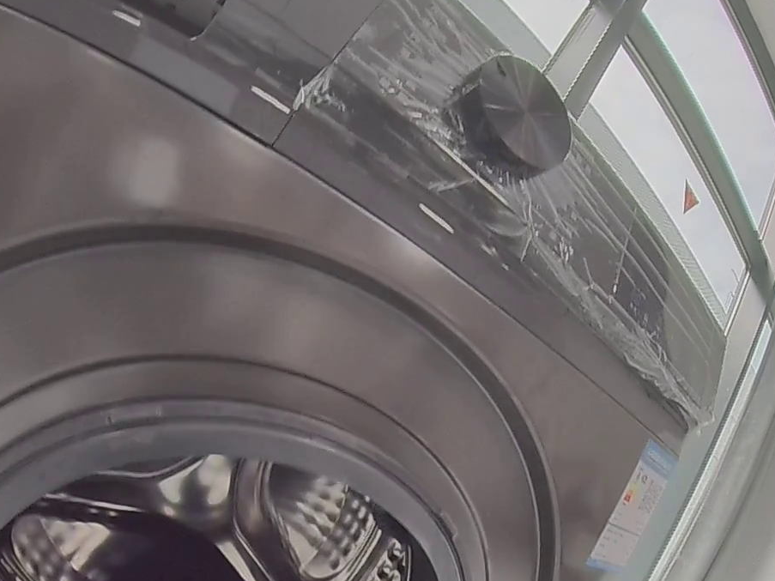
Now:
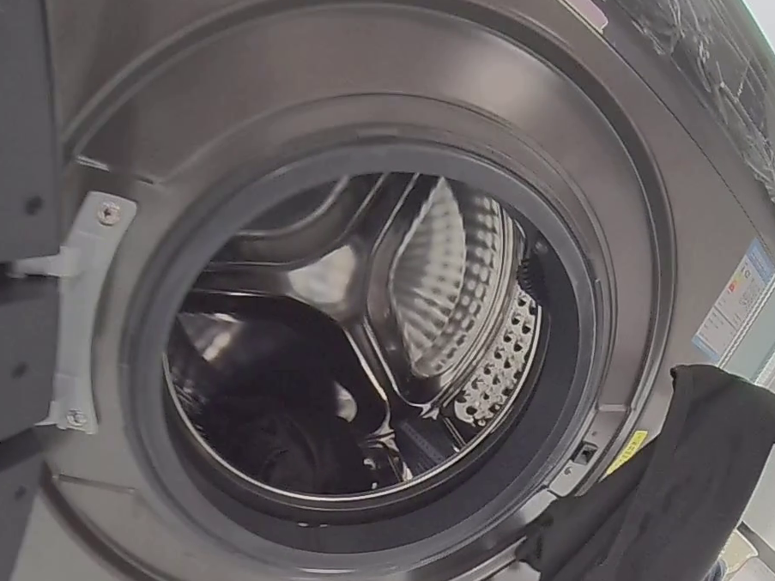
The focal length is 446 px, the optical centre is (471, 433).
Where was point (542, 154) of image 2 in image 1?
[367, 405]
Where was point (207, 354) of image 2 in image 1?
[75, 561]
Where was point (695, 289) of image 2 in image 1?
[583, 516]
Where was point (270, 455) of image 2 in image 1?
out of view
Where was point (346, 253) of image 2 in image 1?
[214, 462]
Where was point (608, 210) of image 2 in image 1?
[461, 453]
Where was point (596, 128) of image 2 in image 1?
[434, 364]
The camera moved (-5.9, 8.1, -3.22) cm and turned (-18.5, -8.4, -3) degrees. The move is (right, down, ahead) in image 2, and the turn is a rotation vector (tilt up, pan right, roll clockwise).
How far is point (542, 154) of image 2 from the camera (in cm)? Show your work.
Match in image 1: (367, 405)
Lens distortion: too large to triangulate
Depth by eye ≈ 23.3 cm
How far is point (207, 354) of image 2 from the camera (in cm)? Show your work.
Match in image 1: (75, 561)
Lens distortion: too large to triangulate
Depth by eye ≈ 48.5 cm
